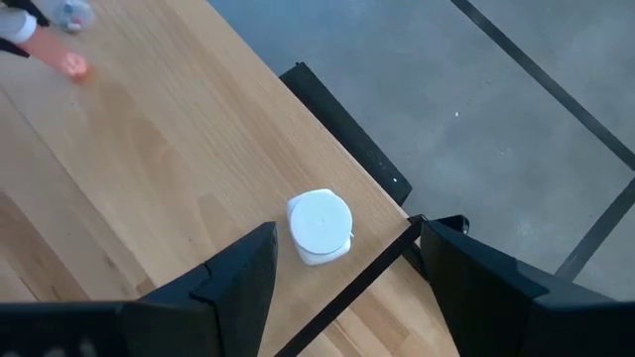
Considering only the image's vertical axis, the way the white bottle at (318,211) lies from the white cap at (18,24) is down.
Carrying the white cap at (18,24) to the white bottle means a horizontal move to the right in the frame.
